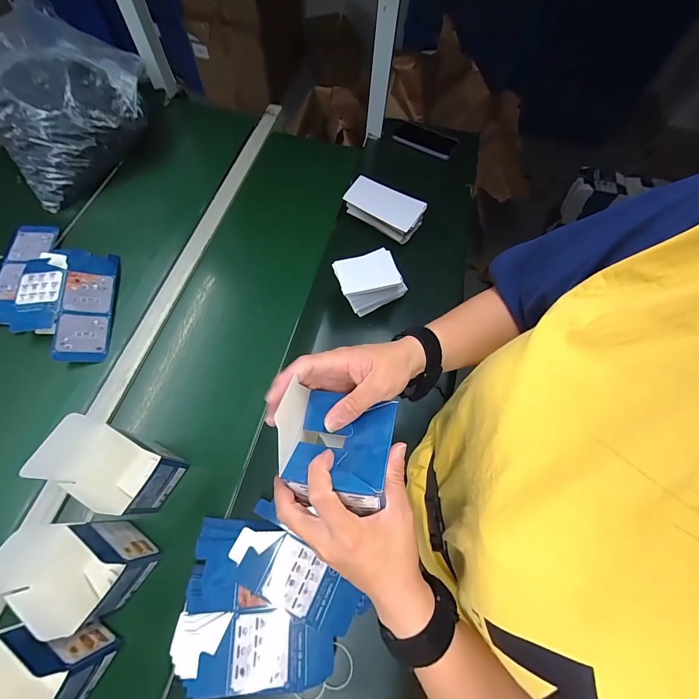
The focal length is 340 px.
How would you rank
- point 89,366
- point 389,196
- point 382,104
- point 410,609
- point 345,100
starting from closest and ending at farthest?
point 410,609
point 89,366
point 389,196
point 382,104
point 345,100

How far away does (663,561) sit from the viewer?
155mm

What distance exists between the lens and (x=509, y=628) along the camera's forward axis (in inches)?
7.52

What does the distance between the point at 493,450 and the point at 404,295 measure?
46.6 cm

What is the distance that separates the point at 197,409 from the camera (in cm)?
59.4

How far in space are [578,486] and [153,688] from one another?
72.8 cm

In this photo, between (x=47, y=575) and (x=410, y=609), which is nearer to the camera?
(x=410, y=609)

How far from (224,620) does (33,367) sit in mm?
585

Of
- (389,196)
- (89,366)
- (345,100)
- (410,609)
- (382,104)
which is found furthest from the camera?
(345,100)

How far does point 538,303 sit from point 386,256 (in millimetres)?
343

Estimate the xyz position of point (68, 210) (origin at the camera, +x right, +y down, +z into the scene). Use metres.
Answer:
(-0.623, -0.308, 0.745)

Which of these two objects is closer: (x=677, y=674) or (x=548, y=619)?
(x=677, y=674)

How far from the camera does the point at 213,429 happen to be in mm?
601

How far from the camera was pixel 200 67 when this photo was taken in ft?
5.527

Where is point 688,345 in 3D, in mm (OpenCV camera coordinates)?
(181, -2, 179)

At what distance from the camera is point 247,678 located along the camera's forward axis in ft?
1.312

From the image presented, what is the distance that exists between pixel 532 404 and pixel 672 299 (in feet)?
0.313

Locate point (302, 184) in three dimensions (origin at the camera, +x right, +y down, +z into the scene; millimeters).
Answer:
(-119, -420, 855)

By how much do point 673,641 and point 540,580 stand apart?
0.175ft

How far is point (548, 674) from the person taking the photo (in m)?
0.174

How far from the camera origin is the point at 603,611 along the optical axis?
0.162 meters

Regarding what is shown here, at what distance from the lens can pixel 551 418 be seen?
213mm

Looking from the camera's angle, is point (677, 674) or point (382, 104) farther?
point (382, 104)
